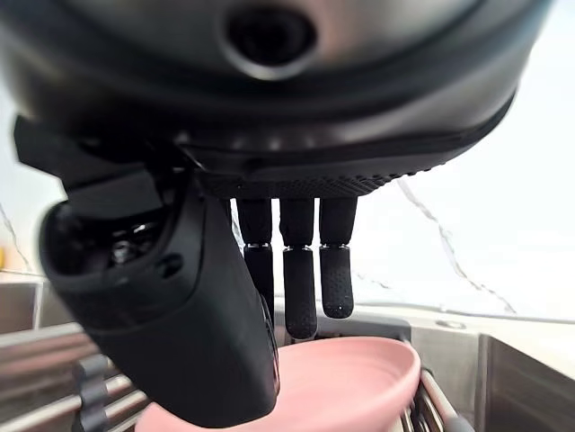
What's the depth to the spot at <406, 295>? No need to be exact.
approximately 44 cm

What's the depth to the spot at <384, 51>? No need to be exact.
approximately 5 cm

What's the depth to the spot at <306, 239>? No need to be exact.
approximately 14 cm

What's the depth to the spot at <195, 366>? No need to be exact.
approximately 6 cm

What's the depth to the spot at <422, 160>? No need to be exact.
approximately 7 cm

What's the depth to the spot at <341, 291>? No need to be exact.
approximately 14 cm

